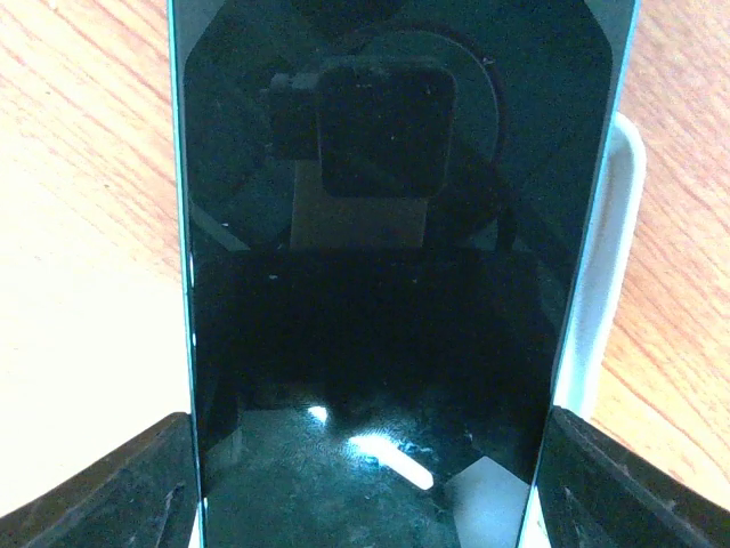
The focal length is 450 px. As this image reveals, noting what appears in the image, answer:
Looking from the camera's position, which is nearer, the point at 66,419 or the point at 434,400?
the point at 434,400

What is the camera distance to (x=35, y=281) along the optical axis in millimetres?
120

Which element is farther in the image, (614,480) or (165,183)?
(165,183)

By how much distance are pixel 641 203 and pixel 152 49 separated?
0.13m

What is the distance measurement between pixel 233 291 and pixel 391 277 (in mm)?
28

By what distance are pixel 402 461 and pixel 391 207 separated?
0.05m

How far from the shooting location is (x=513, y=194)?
0.247ft

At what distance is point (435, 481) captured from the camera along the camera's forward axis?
8.9cm

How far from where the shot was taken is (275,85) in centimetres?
7.0

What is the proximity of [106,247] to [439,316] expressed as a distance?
9.1cm

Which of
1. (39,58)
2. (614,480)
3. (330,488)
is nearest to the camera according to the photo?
(614,480)

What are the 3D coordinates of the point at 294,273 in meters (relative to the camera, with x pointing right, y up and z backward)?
(-0.012, 0.000, -0.078)

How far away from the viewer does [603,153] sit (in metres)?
0.07

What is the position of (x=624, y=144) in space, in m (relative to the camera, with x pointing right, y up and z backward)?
(0.063, 0.031, -0.106)

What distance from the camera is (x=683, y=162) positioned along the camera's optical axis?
115mm

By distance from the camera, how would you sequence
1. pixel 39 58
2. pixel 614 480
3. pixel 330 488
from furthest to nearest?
pixel 39 58 → pixel 330 488 → pixel 614 480

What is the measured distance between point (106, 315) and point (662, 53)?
0.16m

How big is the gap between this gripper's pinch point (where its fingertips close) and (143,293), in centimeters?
7.2

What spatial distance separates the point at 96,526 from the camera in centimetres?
6.2

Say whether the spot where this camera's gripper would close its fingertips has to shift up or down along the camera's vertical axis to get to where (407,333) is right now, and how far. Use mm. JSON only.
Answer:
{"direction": "up", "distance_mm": 24}

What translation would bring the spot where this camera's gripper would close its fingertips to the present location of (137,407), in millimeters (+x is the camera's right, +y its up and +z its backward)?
(-65, -2, -31)

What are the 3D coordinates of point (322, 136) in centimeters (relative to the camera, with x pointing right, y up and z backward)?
(-0.6, 2.2, -7.2)

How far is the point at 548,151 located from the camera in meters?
0.07

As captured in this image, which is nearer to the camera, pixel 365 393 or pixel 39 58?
pixel 365 393

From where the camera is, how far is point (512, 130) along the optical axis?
0.237 feet

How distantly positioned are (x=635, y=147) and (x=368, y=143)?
73 mm

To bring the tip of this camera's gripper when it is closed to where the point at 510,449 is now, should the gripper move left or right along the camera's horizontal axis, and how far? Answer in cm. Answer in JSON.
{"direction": "right", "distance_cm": 2.8}
